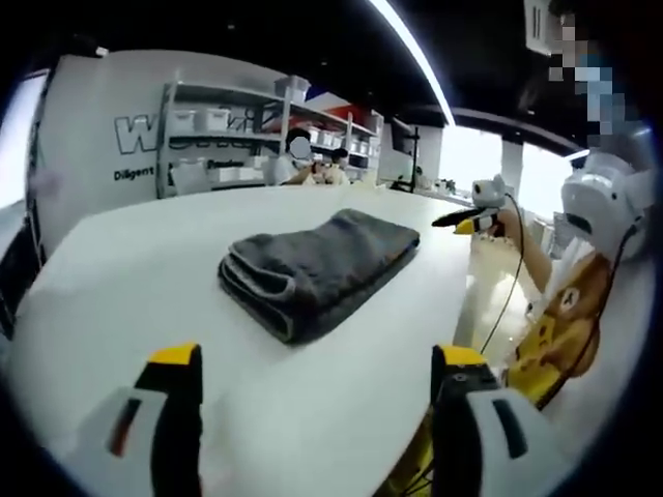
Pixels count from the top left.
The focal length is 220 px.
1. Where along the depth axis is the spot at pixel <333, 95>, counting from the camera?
385.4 centimeters
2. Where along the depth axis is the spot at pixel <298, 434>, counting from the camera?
9.9 centimeters
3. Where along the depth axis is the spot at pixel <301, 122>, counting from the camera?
340.7 centimeters
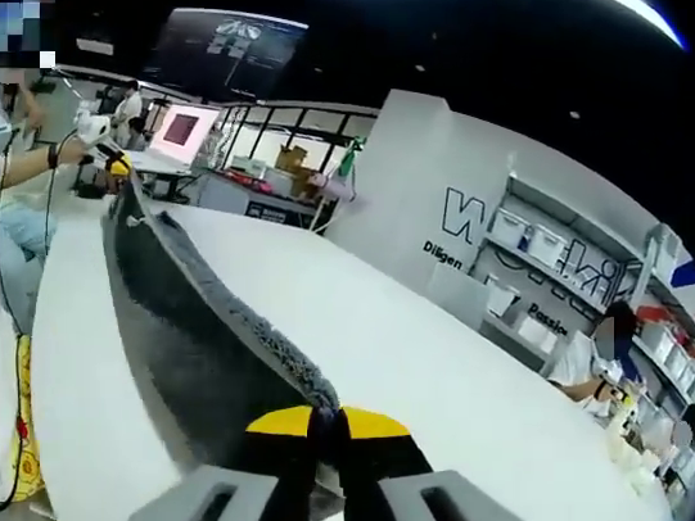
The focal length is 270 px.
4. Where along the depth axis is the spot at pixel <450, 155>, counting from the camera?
259.7 centimeters
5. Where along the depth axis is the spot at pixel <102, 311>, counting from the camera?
21.6 centimeters
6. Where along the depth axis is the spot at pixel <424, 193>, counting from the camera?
273.8 centimeters
